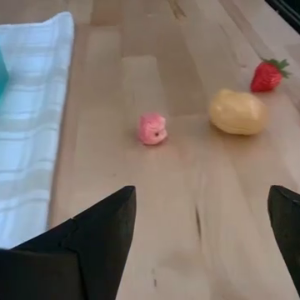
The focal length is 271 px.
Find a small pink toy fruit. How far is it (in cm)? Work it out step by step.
Position in the image: (153, 129)
Edges: (150, 113), (154, 144)
Apparent size = √((154 − 150)² + (144 − 113)²) = 31 px
Physical size ≈ 2.8 cm
Distance = focal length × physical size / apparent size = 271 × 2.8 / 31 = 24.5 cm
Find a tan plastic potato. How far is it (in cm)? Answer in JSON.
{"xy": [238, 112], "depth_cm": 24.3}
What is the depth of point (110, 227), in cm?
7.8
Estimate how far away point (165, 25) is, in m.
0.43
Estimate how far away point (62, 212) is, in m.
0.20
